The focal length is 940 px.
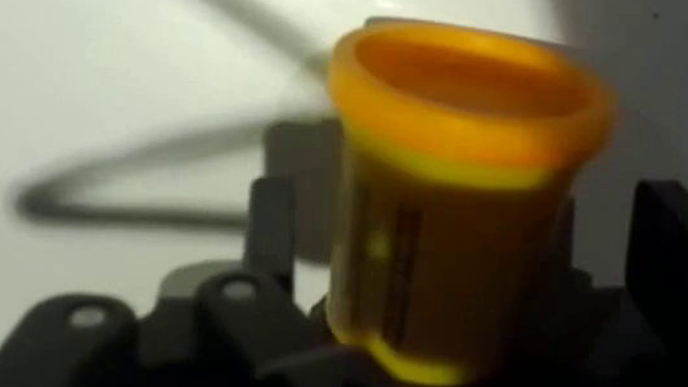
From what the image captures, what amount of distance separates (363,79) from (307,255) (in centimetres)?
6.6

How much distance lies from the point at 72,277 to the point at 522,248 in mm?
111

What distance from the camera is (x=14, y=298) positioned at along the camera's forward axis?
0.223m

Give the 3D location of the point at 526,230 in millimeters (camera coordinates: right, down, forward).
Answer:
(30, 6, 157)

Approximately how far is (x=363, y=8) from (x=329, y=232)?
5.0cm

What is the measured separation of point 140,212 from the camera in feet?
0.699

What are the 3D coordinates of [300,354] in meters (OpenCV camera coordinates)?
(-0.005, 0.017, 0.104)

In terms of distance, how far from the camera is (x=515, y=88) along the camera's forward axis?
0.173 m

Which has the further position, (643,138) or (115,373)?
(643,138)

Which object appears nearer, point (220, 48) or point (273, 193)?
point (273, 193)

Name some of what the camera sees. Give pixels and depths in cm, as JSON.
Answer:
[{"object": "orange-lidded tub", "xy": [432, 265], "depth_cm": 15.9}]

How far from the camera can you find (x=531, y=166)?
5.85 inches

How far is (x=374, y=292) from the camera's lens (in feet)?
0.545

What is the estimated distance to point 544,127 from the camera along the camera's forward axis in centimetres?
14.9

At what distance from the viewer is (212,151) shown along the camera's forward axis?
0.678ft

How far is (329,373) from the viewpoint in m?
0.100

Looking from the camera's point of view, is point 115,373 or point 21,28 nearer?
point 115,373

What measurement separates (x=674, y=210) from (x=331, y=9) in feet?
0.261
